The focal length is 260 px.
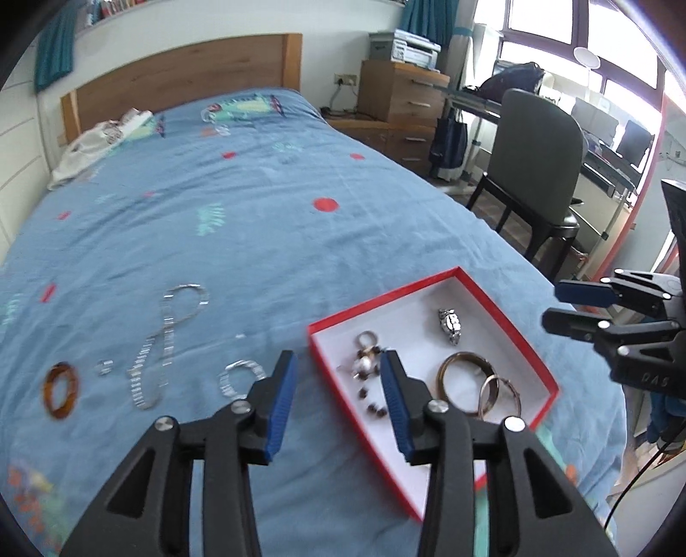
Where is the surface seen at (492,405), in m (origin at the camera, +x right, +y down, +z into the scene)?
(0.157, 0.121, 0.217)

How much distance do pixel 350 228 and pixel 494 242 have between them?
275mm

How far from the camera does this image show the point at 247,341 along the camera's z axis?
0.25m

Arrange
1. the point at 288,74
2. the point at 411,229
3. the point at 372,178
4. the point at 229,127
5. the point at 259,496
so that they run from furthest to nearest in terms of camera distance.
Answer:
1. the point at 288,74
2. the point at 229,127
3. the point at 372,178
4. the point at 411,229
5. the point at 259,496

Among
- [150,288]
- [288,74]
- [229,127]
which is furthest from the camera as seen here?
[288,74]

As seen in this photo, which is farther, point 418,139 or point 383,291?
point 418,139

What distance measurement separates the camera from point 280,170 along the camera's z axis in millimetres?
546

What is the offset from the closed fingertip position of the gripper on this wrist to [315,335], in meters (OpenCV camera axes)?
(-0.022, 0.011, 0.118)

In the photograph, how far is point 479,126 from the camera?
1.35 metres

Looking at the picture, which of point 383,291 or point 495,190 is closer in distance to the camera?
point 383,291

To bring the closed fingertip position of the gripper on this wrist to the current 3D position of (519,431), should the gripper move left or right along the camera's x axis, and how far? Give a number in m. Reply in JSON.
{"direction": "right", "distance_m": 0.056}

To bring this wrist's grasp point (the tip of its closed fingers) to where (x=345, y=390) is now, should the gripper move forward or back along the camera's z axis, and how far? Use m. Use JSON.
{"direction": "forward", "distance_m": 0.100}

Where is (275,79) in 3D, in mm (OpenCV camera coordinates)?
(-389, -1269, 1193)

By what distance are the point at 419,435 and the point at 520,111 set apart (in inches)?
42.93

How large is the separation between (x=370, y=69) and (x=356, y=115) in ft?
1.20

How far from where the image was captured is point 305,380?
22.9 centimetres

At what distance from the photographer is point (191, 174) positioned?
0.52m

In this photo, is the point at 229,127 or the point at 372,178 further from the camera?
the point at 229,127

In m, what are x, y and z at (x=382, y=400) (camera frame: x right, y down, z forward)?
(0.040, 0.104, 0.226)

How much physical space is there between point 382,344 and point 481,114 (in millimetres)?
1386

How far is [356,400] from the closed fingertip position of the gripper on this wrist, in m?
0.12

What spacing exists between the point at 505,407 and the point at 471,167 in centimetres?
187.1

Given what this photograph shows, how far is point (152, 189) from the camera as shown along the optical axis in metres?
0.47

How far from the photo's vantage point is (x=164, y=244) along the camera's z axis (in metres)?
0.34

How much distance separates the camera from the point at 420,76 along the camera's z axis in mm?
1191

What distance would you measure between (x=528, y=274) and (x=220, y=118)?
48.60 inches

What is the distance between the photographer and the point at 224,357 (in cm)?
23.5
